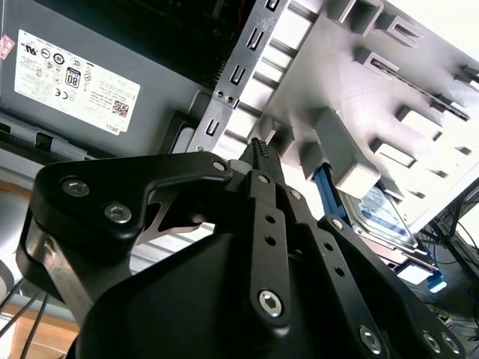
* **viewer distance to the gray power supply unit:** 0.190m
